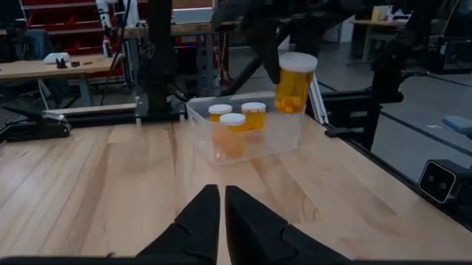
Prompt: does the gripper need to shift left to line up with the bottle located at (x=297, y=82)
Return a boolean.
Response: false

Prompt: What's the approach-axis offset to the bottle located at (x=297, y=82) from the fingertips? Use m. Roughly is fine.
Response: 0.29 m

